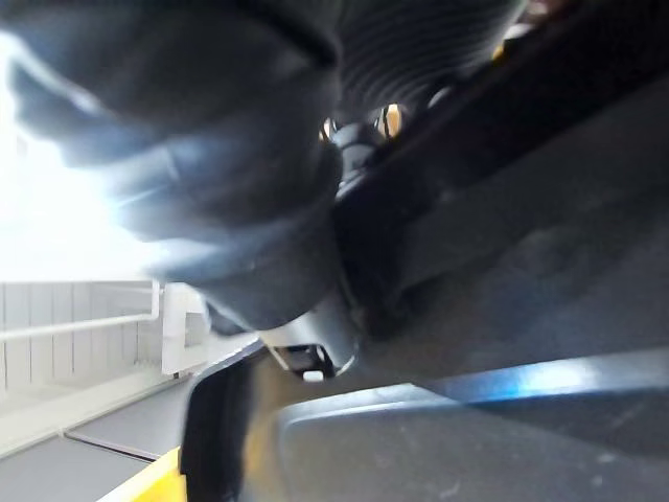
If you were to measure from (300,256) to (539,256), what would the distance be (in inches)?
3.15

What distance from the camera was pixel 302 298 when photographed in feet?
0.301

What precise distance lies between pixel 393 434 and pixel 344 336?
0.160 ft

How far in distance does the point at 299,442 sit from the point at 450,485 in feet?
0.227

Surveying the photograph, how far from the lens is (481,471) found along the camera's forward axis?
0.110 meters

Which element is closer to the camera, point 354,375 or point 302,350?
point 302,350

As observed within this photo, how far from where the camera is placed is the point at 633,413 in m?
0.084

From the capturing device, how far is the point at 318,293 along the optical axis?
9.3 cm

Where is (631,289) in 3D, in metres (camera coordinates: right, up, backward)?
(0.087, -0.007, -0.088)

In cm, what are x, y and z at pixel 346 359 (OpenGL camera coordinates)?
(0.8, -3.7, -12.1)

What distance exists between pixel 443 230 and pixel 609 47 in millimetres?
55

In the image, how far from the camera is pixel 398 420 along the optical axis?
123mm

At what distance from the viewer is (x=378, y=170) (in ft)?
0.298

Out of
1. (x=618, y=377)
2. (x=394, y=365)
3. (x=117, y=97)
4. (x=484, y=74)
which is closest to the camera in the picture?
(x=117, y=97)

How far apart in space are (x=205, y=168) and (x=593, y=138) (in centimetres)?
9.4

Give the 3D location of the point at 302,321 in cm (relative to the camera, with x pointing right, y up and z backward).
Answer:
(-0.7, -1.8, -9.9)

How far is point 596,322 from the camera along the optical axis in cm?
9.3

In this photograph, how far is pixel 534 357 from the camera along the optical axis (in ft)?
0.332

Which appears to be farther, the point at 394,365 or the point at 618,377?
the point at 394,365

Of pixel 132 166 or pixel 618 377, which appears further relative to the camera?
pixel 618 377

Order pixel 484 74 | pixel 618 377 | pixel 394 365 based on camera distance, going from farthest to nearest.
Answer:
pixel 394 365, pixel 618 377, pixel 484 74

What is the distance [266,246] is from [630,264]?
0.102m

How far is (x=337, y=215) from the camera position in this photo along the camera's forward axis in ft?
0.336
